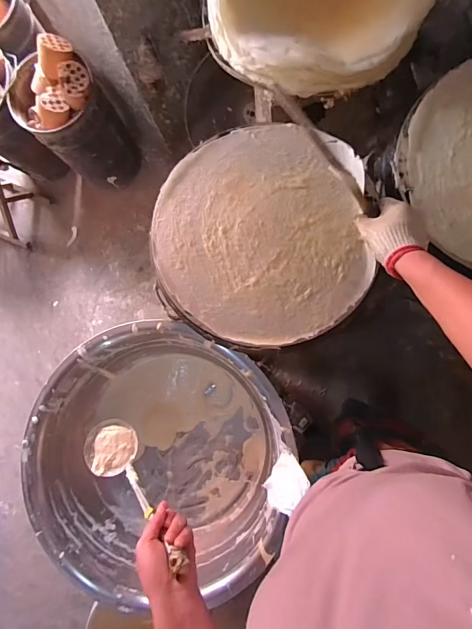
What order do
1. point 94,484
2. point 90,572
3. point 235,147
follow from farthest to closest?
point 94,484 > point 90,572 > point 235,147

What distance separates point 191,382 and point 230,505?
12.02 inches

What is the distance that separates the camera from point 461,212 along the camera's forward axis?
1.912ft

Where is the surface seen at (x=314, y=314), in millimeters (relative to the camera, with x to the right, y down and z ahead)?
(131, 0, 599)

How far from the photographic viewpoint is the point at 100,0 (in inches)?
35.76

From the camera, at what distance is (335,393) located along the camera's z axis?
4.697 feet

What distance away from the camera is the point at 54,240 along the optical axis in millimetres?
1622

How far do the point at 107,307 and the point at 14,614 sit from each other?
4.252 ft

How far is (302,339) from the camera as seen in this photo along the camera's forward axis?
592 mm

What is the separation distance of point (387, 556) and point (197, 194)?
1.869 ft

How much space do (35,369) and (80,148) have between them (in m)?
0.97

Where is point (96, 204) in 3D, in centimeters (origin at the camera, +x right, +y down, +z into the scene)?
(-62.4, -49.2, 161.1)

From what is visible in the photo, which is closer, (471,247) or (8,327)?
(471,247)

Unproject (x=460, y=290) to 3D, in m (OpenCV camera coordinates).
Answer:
(0.265, -0.029, 0.423)

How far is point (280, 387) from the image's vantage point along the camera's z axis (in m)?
1.45

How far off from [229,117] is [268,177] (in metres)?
1.00

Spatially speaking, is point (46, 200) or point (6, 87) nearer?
point (6, 87)

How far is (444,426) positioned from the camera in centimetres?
131.3

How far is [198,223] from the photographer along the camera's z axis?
0.63 metres

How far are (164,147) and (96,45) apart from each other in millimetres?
474

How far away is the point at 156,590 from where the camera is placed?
408 mm

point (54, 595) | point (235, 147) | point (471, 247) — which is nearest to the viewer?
point (471, 247)

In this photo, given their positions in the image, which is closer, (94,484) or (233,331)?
(233,331)
